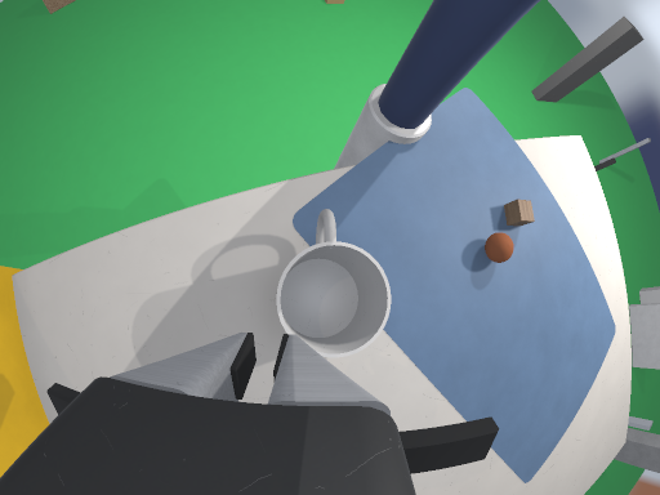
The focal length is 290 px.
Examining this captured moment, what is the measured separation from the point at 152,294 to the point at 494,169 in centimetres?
48.2

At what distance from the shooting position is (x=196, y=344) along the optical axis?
277 mm

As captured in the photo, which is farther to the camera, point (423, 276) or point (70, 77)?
point (70, 77)

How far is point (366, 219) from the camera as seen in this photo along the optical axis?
1.090ft

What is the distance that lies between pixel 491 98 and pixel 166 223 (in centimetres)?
206.5

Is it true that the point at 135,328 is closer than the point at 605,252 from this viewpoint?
Yes

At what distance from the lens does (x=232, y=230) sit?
0.996 ft

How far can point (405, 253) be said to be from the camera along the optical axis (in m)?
0.33

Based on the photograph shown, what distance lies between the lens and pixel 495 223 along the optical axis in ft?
1.21

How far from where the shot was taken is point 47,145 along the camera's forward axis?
3.381 ft

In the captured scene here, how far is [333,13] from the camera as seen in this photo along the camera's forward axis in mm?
1481

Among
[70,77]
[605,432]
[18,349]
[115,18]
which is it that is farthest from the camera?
[115,18]

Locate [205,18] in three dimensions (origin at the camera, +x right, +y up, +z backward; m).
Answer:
(-0.771, 1.419, -1.319)

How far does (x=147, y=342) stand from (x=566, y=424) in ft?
2.23

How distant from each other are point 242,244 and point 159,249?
3.80 inches

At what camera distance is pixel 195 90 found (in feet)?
4.05

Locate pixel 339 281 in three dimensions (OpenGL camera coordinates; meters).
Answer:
(0.010, -0.036, -0.311)
